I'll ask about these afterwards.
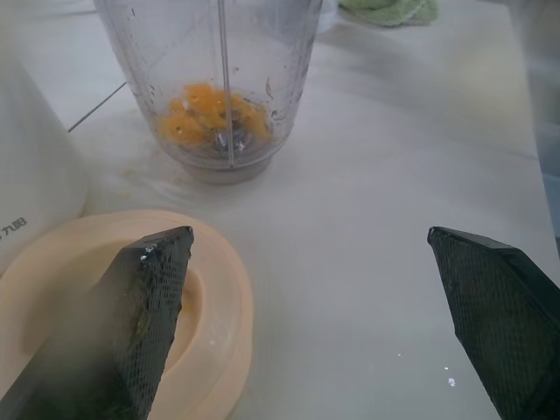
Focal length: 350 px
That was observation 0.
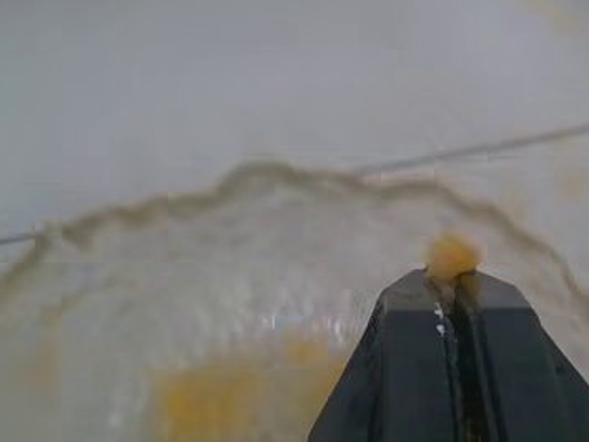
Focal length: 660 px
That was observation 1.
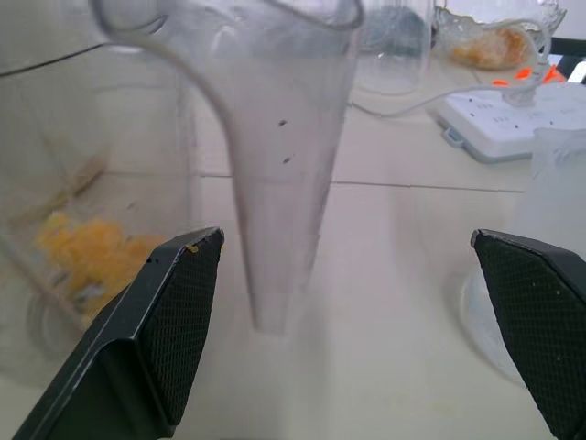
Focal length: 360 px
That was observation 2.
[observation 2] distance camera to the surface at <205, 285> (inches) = 3.4
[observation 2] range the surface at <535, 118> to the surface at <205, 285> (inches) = 16.2
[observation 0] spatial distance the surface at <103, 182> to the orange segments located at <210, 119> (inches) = 4.0
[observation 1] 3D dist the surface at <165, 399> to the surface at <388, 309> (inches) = 4.9
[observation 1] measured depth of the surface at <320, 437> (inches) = 2.7
